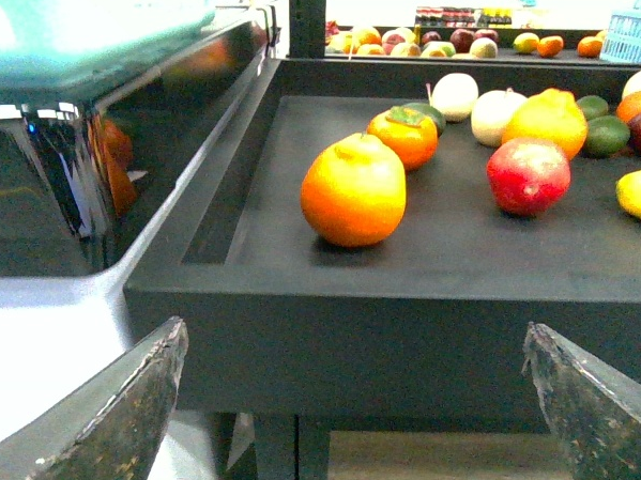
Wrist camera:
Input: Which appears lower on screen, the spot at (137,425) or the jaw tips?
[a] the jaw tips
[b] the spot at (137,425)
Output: [b] the spot at (137,425)
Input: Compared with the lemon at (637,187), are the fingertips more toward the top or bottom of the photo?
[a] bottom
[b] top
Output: [a] bottom
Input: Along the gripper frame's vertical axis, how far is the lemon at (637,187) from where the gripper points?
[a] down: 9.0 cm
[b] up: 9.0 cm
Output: [a] down: 9.0 cm
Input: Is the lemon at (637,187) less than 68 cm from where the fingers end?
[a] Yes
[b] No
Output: [a] Yes
